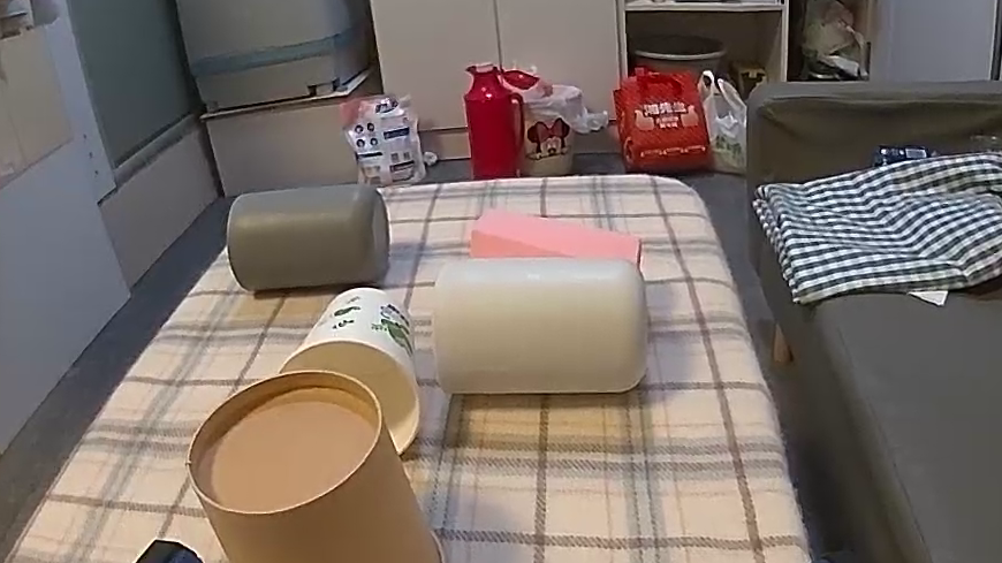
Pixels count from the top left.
Need the wide cylinder @ [515, 324]'s length. Answer: Approximately 4 inches.
Depth reading at the white cup @ [362, 339]? Answer: Approximately 13 inches.
What is the direct line distance between the white cup @ [362, 339] and the wide cylinder @ [515, 324]? Answer: Approximately 3 inches.
